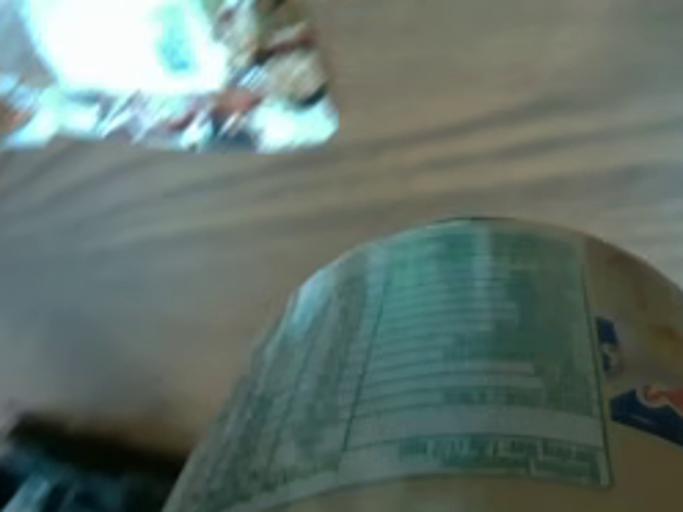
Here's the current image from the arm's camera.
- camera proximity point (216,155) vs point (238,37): point (238,37)
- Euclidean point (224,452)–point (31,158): 33.0cm
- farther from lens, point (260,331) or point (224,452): point (260,331)
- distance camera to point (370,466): 7.3cm
